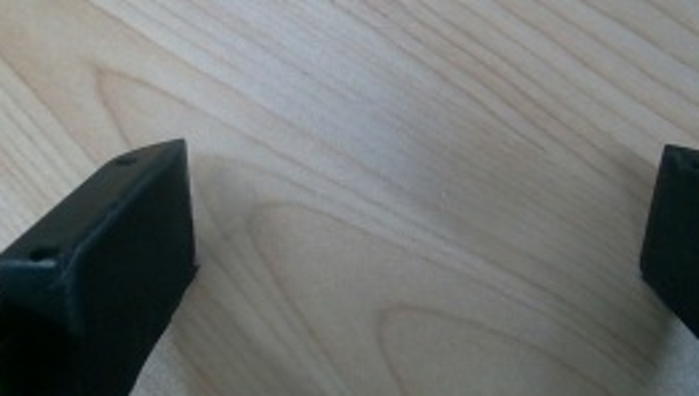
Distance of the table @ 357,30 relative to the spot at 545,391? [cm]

Somewhere around 7.8 cm.

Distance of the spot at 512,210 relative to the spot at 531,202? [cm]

Somewhere around 0.4 cm.

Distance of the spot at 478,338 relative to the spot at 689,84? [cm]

Somewhere around 7.0 cm.

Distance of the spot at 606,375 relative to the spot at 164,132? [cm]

Somewhere around 9.0 cm.

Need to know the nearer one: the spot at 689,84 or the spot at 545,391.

The spot at 545,391 is closest.

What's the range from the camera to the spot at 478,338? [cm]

Approximately 9.7 cm.

